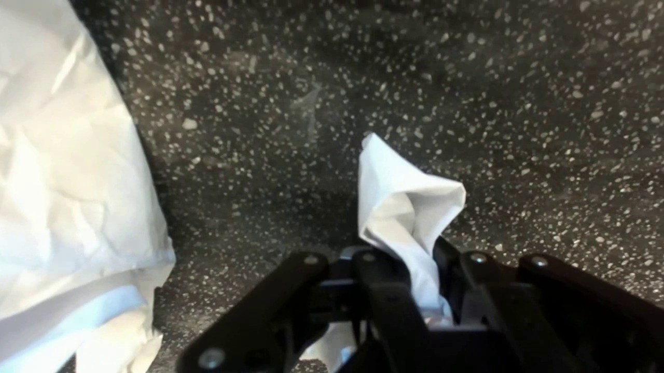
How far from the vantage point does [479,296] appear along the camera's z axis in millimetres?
112

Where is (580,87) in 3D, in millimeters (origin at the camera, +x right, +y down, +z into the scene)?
(85, -35, 131)

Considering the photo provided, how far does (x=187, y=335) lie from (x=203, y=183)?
0.118 meters

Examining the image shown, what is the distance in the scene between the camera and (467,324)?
12.3 cm

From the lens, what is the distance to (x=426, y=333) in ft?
0.281

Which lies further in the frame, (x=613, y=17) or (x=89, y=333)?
(x=89, y=333)

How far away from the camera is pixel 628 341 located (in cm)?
9.7

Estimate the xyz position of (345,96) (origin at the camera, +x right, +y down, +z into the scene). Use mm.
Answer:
(4, -33, 135)

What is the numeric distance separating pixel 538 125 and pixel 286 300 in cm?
10.9

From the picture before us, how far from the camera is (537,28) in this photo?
0.120 m

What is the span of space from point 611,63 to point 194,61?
139 mm

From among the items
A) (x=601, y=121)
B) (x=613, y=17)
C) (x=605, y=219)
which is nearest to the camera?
(x=613, y=17)

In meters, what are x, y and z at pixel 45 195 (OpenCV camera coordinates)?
(-0.086, 0.002, 0.114)

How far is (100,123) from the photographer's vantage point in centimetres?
13.1

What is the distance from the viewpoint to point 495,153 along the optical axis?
0.481ft

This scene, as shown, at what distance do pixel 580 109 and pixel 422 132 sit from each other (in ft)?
0.181

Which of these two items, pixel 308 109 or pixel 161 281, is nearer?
pixel 308 109

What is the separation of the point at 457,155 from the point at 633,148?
2.55 inches

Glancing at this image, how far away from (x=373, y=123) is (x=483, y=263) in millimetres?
62

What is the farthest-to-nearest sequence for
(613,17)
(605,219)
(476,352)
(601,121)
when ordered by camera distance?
(605,219), (601,121), (613,17), (476,352)

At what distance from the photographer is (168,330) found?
0.228m

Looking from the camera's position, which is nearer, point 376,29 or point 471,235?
point 376,29

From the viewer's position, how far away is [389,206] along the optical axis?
0.453ft
